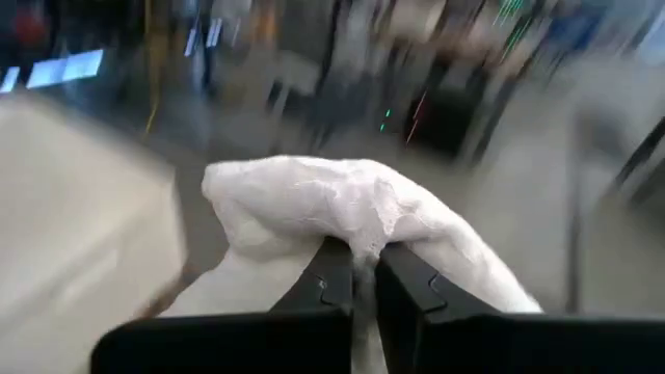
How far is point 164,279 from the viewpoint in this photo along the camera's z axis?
570 millimetres

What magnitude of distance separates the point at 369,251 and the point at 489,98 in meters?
2.743

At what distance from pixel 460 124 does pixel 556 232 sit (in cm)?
97.8

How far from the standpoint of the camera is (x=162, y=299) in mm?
580

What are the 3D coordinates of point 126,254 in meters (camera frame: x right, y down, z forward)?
(-0.286, 0.089, 0.452)

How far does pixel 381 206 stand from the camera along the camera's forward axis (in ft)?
0.319

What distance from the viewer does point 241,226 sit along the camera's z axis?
0.365 ft

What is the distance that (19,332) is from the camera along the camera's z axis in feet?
1.192

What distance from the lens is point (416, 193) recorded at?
0.344ft

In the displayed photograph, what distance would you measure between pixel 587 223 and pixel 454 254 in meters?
2.768

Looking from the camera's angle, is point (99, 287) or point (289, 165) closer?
point (289, 165)

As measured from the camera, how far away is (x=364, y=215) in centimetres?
9.5

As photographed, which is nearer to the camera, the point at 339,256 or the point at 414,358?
the point at 414,358

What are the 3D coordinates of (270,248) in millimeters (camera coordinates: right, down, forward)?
(-22, 19, 109)

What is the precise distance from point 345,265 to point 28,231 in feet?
1.668

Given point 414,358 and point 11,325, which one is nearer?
point 414,358

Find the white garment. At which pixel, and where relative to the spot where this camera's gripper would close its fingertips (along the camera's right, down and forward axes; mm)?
(357, 241), offset (-5, -4, -16)

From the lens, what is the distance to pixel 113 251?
1.403ft
